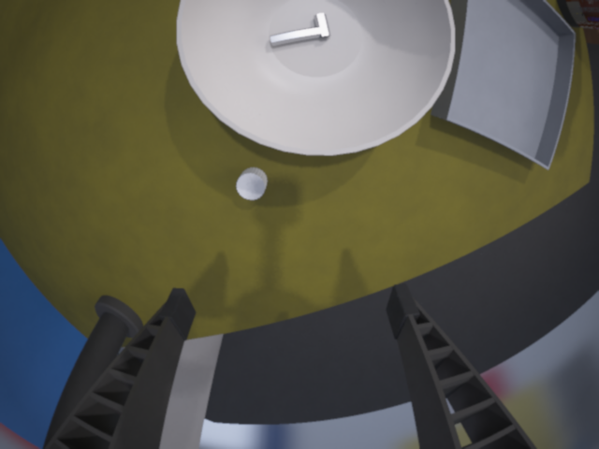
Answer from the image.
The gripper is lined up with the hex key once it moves 9 mm to the right and 134 mm up.
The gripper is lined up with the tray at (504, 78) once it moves 187 mm to the right and 134 mm up.
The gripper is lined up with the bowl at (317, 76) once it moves 19 mm to the right and 104 mm up.
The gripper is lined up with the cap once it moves 30 mm to the left and 24 mm up.
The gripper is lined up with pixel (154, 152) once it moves 119 mm to the left and 52 mm up.
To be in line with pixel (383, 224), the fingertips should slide 83 mm to the right.
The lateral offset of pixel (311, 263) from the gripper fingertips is 18 mm to the right.
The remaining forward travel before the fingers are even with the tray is 103 mm.
